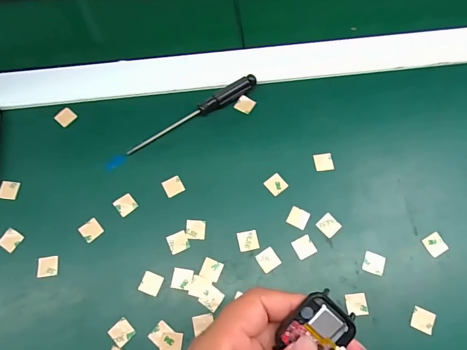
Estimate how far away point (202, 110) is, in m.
0.309
